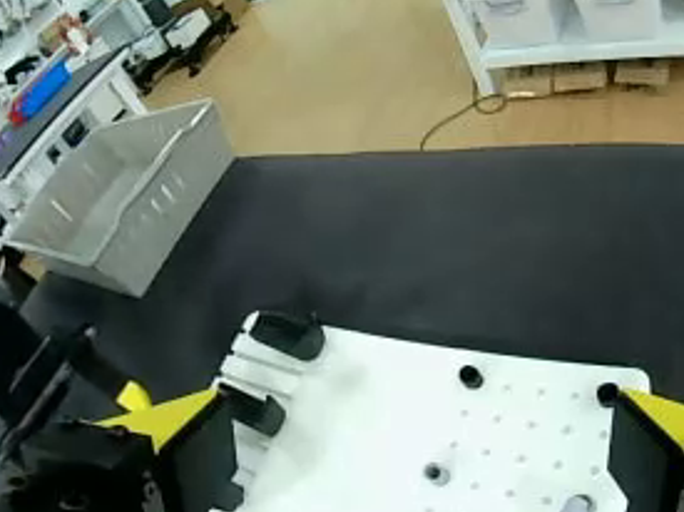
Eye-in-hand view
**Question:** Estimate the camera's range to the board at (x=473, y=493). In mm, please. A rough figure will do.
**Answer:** 250 mm

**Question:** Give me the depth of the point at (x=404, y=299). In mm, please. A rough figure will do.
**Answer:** 363 mm

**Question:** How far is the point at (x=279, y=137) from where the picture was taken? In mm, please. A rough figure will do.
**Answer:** 2272 mm

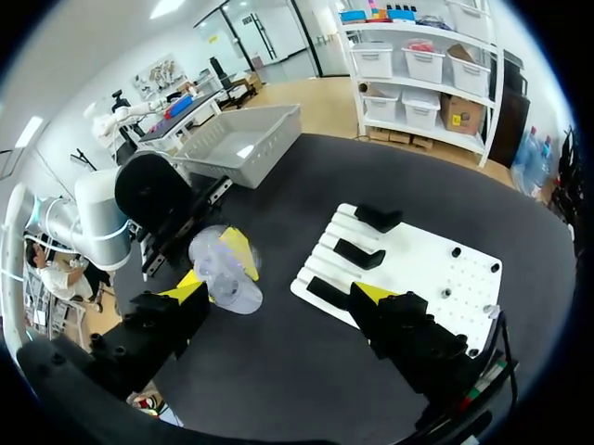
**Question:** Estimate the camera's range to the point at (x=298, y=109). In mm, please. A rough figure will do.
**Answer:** 430 mm

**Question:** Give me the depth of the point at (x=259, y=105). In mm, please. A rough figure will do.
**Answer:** 2854 mm

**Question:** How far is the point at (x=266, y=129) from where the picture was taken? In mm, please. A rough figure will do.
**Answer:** 540 mm

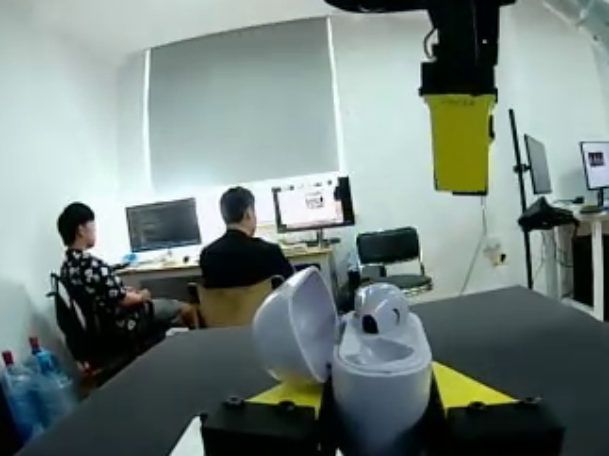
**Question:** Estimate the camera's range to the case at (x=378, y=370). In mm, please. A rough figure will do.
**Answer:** 89 mm

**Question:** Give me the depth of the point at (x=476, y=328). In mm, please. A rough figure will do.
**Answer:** 502 mm

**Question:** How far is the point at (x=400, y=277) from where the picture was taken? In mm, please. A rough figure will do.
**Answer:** 1929 mm

